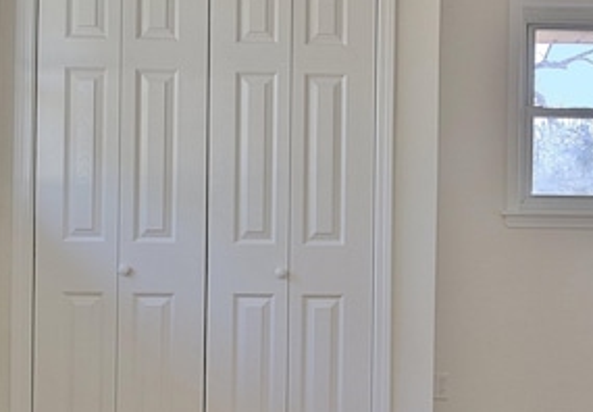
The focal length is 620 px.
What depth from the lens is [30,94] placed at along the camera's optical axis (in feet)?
7.80

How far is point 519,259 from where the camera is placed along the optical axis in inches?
115

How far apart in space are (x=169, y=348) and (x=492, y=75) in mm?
1908

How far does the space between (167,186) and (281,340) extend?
0.70 meters

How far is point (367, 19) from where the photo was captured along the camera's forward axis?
226cm

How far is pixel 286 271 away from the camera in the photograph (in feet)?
7.57

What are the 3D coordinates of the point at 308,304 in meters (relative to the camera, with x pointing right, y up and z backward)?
(0.06, -0.37, -2.31)

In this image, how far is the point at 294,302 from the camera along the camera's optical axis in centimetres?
231

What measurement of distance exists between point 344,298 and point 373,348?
215 mm

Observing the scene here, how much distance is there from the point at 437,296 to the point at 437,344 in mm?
229

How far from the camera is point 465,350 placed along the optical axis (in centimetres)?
293

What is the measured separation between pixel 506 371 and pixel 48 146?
7.29ft

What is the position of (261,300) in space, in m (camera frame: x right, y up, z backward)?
(-0.12, -0.35, -2.32)

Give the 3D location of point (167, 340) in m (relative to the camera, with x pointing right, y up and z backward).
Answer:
(-0.46, -0.49, -2.35)

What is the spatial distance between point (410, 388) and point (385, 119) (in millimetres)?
1000

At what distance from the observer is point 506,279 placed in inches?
115

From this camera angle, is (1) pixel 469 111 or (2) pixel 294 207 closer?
(2) pixel 294 207

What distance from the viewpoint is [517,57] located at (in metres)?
2.90

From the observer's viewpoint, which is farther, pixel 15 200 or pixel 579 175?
pixel 579 175

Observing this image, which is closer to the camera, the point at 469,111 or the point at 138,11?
the point at 138,11

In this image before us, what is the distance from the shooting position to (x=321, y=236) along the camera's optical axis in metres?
2.30
